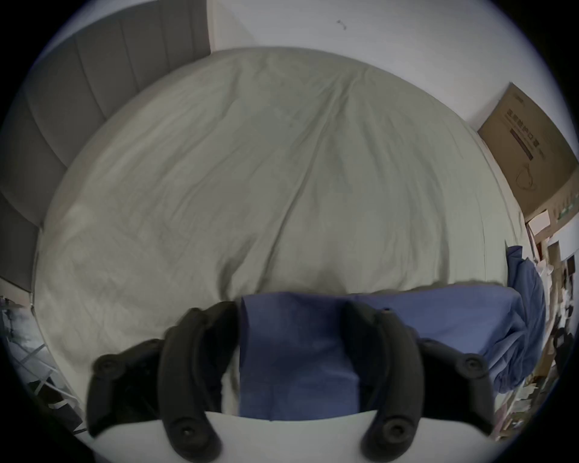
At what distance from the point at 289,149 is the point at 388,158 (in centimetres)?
9.0

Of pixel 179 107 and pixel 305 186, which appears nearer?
pixel 305 186

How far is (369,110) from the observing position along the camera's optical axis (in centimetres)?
16.3

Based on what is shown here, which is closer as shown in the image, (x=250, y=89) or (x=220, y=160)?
(x=220, y=160)

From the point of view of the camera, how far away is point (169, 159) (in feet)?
0.38

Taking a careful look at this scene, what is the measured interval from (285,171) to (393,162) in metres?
0.10

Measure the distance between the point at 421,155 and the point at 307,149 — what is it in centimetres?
13.3

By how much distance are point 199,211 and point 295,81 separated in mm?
223

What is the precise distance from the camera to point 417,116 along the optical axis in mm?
186

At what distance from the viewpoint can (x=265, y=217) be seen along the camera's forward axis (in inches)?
4.03

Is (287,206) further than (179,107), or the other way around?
(179,107)

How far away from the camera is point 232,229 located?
0.326 feet

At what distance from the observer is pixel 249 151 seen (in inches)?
4.73

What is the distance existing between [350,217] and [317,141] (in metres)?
0.07

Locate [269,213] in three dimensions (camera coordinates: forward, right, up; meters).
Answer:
(0.103, -0.012, 0.011)

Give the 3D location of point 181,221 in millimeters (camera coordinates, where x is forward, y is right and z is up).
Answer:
(98, -71, 7)

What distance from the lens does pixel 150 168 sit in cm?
11.3

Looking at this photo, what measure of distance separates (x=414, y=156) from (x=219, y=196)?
0.19 metres

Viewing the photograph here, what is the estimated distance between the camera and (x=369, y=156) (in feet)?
0.42

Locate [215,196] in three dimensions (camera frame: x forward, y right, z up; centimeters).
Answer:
(10.5, -4.9, 2.4)

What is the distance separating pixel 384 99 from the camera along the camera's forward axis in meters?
0.19
